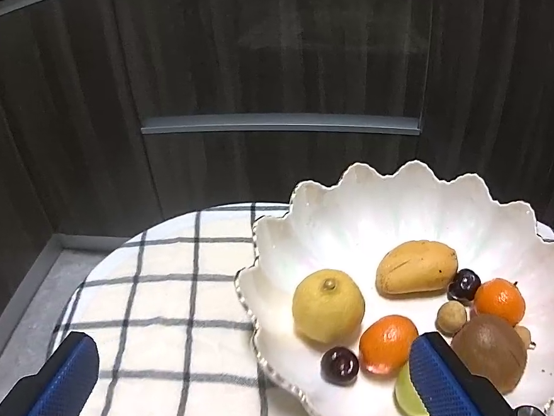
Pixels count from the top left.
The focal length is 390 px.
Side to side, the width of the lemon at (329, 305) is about 2 inches.
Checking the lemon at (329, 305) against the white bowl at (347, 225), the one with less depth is the lemon.
